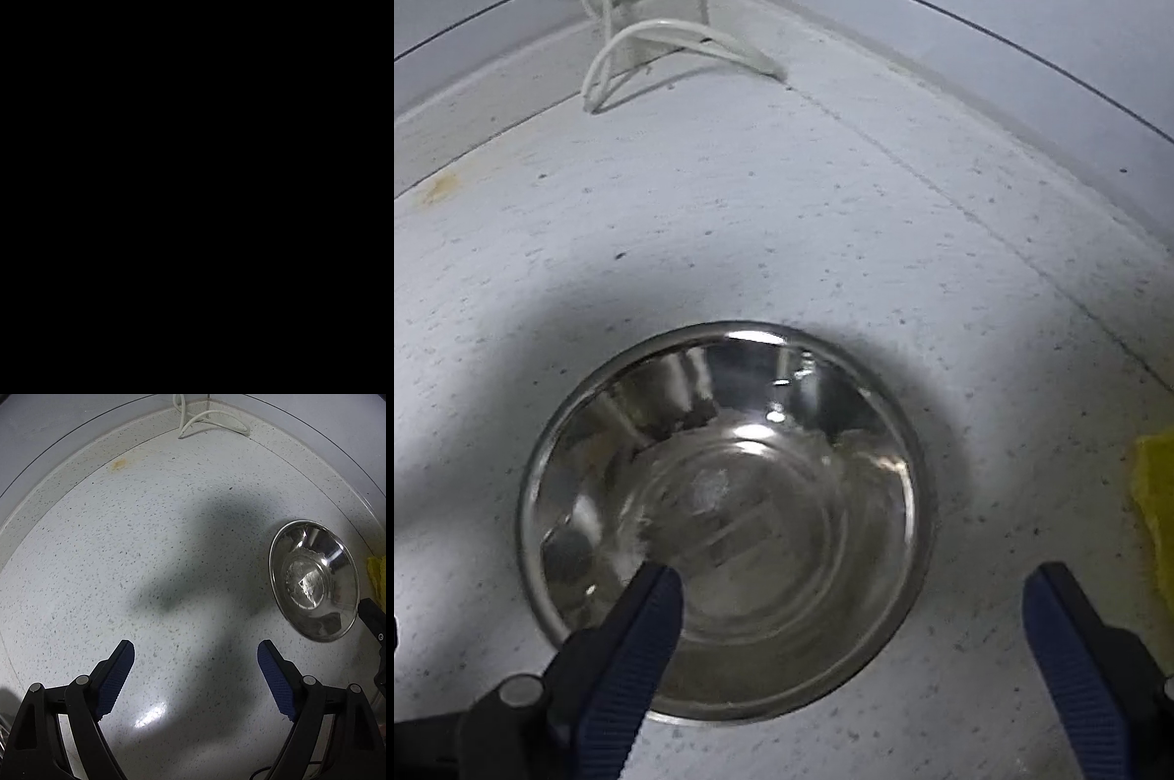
Query: Estimate how far from the lens the steel bowl located at (x=726, y=520) is. In cm, please. Digits only.
Result: 21.7
Query: Quick one: depth of the surface at (x=1124, y=264)? In cm, please. Digits only.
Result: 22.8
Query: Has the surface at (x=750, y=242) got more than 20 centimeters of space between it and the camera?
Result: Yes
Query: Less than 50 centimeters between the lens and the surface at (x=653, y=456)?
Result: Yes
